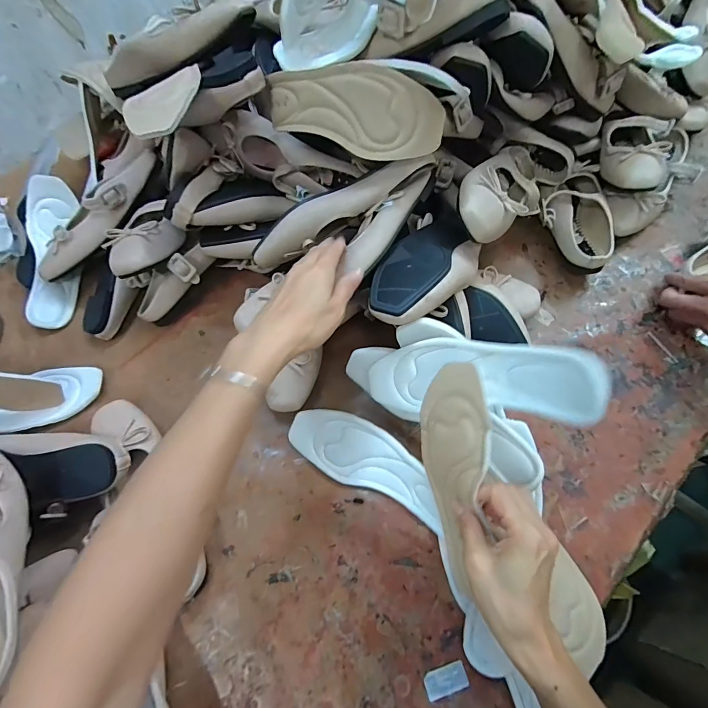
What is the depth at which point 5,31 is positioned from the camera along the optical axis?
64.3 cm

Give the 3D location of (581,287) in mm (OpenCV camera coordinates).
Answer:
(324, -95, 527)

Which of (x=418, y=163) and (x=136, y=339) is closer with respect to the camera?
(x=418, y=163)

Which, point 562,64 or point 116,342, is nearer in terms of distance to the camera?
point 562,64

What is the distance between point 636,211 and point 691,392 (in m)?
0.264

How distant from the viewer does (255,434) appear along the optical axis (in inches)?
18.13

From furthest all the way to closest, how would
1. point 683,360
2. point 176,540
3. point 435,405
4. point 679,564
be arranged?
1. point 679,564
2. point 683,360
3. point 435,405
4. point 176,540

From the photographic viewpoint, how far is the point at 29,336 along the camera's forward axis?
1.778 feet

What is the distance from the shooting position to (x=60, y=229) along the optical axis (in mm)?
557

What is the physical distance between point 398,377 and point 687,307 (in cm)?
36.6

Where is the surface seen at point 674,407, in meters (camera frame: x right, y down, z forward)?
(0.389, 0.065, 0.450)

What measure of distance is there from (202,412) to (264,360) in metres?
0.058

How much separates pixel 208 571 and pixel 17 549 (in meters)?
0.174

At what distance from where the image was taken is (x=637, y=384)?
46.5cm

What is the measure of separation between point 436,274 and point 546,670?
338 mm

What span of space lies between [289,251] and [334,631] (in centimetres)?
41.0

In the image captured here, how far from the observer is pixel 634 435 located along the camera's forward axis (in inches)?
17.30

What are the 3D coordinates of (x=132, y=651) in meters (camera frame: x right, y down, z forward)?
(-0.107, 0.144, 0.179)

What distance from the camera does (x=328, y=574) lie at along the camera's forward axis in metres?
0.396

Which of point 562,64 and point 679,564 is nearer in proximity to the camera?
point 562,64

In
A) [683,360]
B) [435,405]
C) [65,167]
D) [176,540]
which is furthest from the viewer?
[65,167]

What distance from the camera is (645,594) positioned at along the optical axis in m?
0.874

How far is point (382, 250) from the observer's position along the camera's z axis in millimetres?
408
